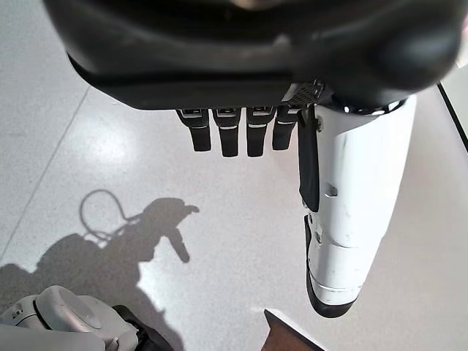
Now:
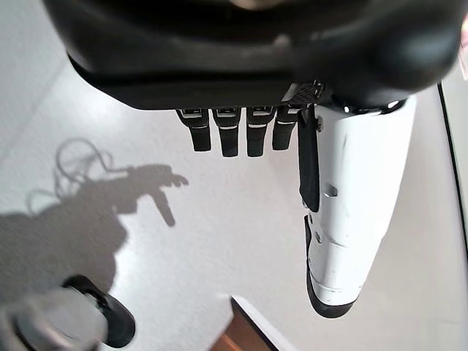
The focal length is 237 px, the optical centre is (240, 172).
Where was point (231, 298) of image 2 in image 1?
[265, 310]
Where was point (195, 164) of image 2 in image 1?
[208, 177]
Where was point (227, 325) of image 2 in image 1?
[265, 339]
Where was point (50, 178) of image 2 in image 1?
[78, 208]
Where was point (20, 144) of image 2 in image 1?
[48, 180]
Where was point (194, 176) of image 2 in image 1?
[208, 191]
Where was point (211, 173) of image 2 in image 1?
[226, 185]
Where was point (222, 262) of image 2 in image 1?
[250, 273]
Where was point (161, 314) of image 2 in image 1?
[196, 333]
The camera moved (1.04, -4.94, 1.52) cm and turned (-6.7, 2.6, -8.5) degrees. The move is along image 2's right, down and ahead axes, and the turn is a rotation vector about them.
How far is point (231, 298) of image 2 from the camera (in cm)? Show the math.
Match in image 1: (265, 310)
Lens distortion: small
Corrected for the turn = (265, 310) rotated by (6.7, -2.6, 8.5) degrees = (236, 276)
Shift in y = 276 - 298 = -22 px
Pixels from centre = 276 - 172 = 104 px
Depth = (focal length * move down - pixels from centre * move ahead) / shift = (237 * (-4.94) - 104 * 1.52) / (-22) = (-1170.78 - 158.08) / (-22) = -1328.86 / (-22) = 60.4 cm
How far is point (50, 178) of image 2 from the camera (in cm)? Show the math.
Match in image 1: (78, 208)
Lens distortion: small
Corrected for the turn = (78, 208) rotated by (6.7, -2.6, 8.5) degrees = (61, 155)
Shift in y = 155 - 178 = -23 px
Pixels from centre = 155 - 172 = -17 px
Depth = (focal length * move down - pixels from centre * move ahead) / shift = (237 * (-4.94) - (-17) * 1.52) / (-23) = (-1170.78 - (-25.84)) / (-23) = -1144.94 / (-23) = 49.8 cm
